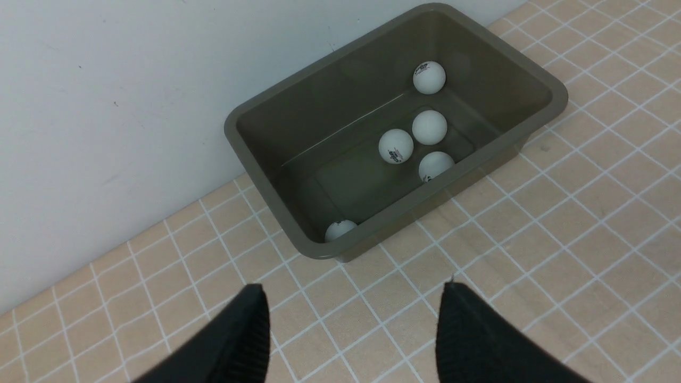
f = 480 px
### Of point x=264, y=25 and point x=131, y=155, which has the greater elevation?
point x=264, y=25

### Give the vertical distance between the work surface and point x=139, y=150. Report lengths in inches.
4.0

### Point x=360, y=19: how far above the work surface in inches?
4.3

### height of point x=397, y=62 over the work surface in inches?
1.9

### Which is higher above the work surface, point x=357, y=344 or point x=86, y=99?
point x=86, y=99

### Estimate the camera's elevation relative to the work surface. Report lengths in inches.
17.9

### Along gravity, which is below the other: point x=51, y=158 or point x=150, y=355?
point x=150, y=355

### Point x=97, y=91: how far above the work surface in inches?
7.3

